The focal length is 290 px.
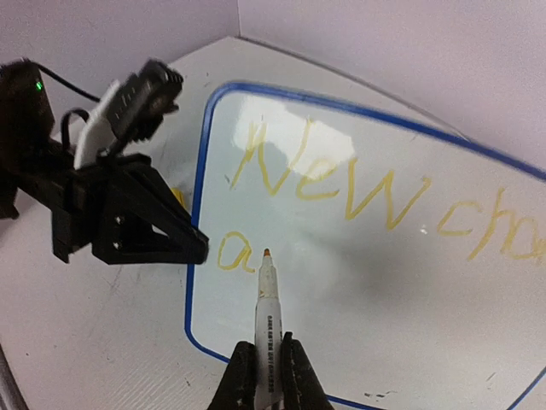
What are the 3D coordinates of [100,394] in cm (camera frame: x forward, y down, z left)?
(22.0, 18.9, 16.7)

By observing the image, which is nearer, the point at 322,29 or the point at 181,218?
the point at 181,218

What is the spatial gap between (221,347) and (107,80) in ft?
1.822

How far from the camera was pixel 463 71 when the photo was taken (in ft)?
1.231

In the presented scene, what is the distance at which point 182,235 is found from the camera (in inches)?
7.26

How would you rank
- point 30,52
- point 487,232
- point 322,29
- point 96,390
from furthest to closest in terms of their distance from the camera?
point 322,29 > point 30,52 > point 96,390 > point 487,232

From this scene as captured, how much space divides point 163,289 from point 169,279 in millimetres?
12

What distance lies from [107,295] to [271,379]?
10.95 inches

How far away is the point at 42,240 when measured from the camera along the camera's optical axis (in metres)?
0.329

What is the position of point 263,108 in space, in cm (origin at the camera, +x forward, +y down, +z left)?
(15.3, -5.2, 0.2)

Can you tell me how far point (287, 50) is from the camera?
2.071ft

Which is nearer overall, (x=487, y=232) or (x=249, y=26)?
(x=487, y=232)

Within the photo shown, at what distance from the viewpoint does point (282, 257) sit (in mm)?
175

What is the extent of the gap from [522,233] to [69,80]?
664 millimetres

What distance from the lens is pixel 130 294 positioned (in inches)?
11.27

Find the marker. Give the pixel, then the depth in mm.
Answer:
(266, 317), 95 mm

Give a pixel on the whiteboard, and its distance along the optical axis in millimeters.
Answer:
(358, 291), 165 millimeters

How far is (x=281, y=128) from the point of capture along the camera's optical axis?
0.153 meters

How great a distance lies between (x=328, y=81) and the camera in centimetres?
51.0
